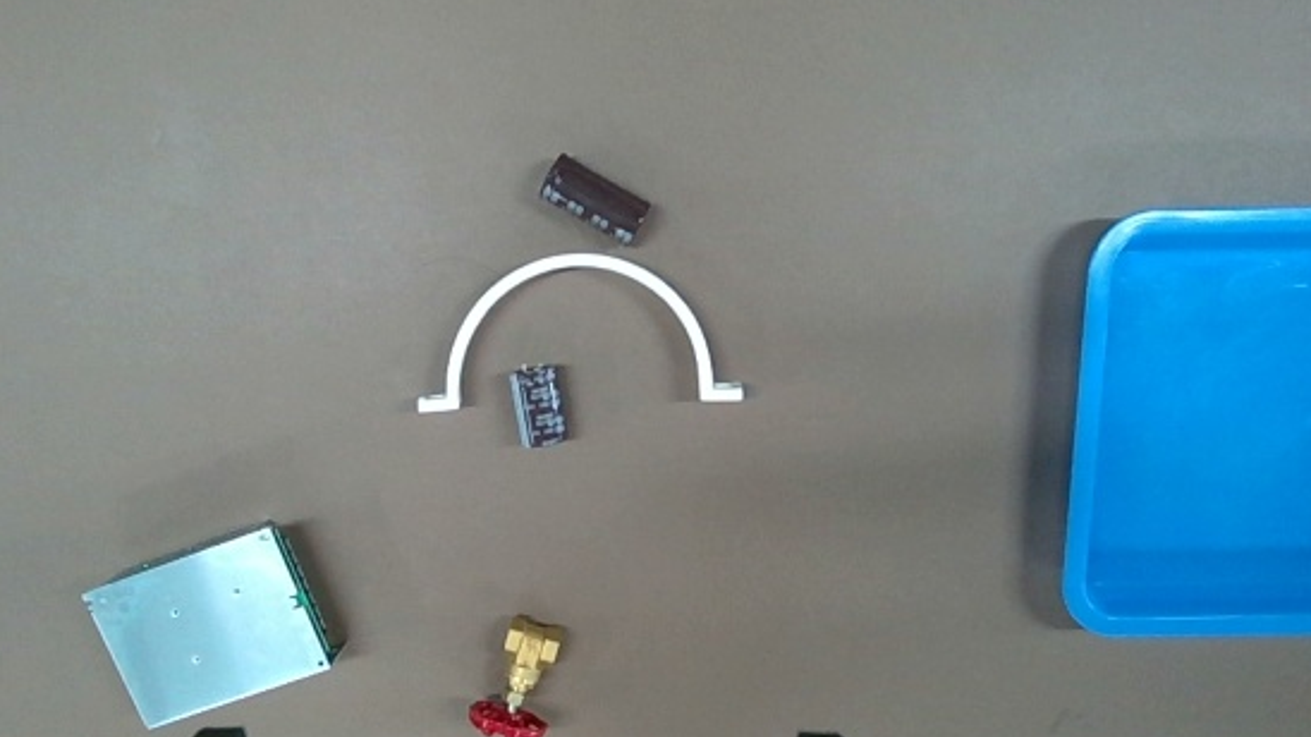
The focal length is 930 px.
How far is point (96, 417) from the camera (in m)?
0.59
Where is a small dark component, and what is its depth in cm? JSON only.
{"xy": [568, 187], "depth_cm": 53.5}
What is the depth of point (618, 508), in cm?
60.1
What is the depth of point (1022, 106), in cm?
55.5
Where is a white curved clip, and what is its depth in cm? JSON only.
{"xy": [711, 391], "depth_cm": 56.1}
